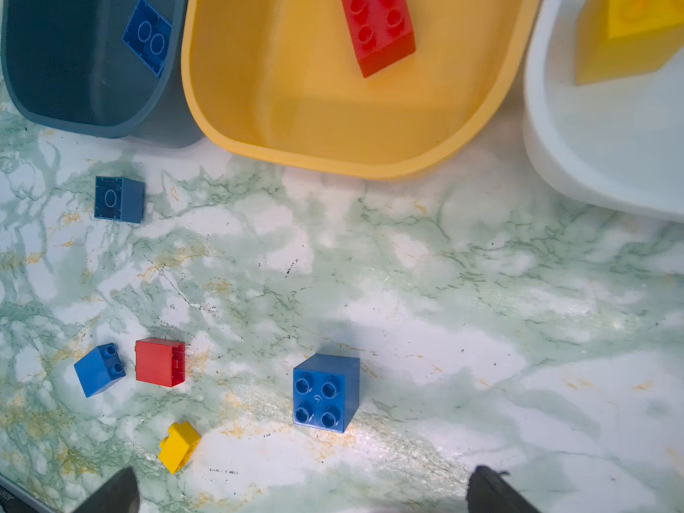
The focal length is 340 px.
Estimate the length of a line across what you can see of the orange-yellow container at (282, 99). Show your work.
Real size ≈ 15.4 cm
Opposite edges: (184, 89), (508, 89)
Size in the image = 508 - 184 = 324 px
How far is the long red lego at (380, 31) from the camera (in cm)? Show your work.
Real size ≈ 3.2 cm
Opposite edges: (351, 39), (411, 24)
Size in the image = sqrt((411 - 351)^2 + (39 - 24)^2) = 62 px
Distance = focal length * real size / size in the image = 340 * 3.2 / 62 = 17.5 cm
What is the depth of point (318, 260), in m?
0.231
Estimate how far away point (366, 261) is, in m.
0.218
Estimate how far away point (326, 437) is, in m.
0.236
